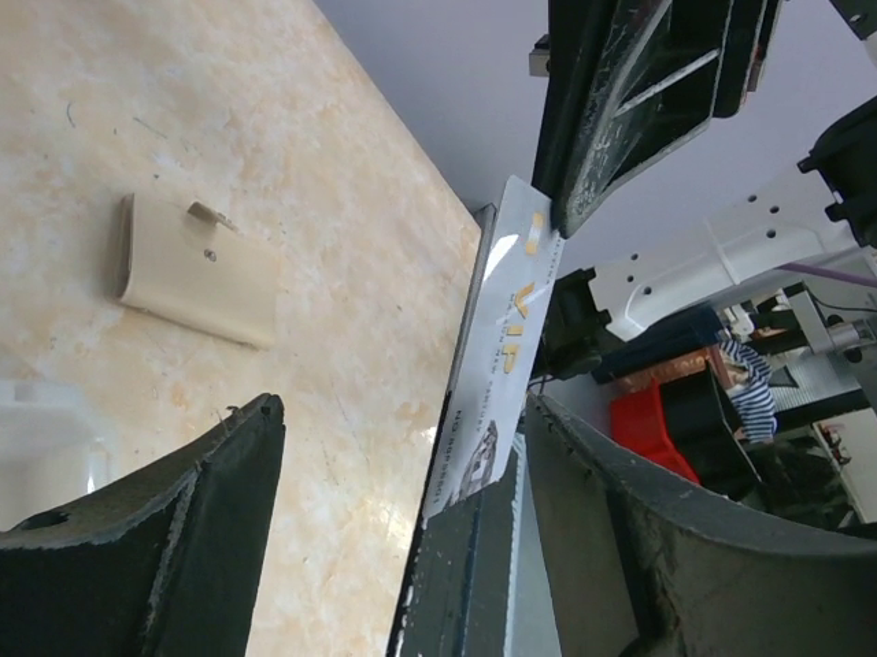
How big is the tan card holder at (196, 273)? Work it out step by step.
Real span ≈ 10.4 cm
Opposite edges: (121, 243), (276, 290)
Apparent span = √((276 − 121)² + (290 − 243)²) = 162 px
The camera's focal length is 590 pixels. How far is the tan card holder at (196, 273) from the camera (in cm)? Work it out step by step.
Depth = focal length × real span / apparent span = 590 × 10.4 / 162 = 37.9 cm
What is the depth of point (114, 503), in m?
0.078
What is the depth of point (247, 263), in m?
0.398
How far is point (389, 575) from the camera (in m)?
0.413
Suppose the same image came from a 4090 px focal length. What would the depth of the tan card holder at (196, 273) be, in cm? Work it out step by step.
Depth = focal length × real span / apparent span = 4090 × 10.4 / 162 = 262.6 cm
